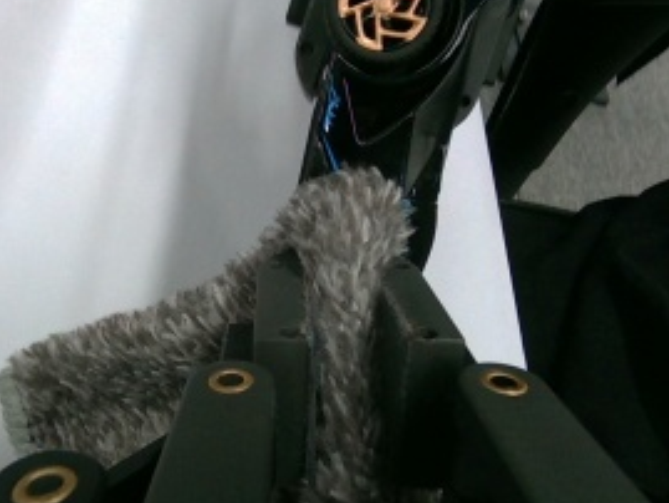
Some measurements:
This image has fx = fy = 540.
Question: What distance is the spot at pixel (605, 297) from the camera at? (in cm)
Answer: Roughly 33.4 cm.

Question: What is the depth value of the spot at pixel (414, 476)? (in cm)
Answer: It's 7.9 cm away.

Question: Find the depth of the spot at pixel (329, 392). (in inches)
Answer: About 3.3 in from the camera.

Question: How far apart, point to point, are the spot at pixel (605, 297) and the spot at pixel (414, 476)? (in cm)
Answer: Around 29.5 cm, point to point.

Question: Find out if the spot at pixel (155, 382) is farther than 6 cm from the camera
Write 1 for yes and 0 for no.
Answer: 1

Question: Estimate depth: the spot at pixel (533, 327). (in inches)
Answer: I'd say 13.1 in.

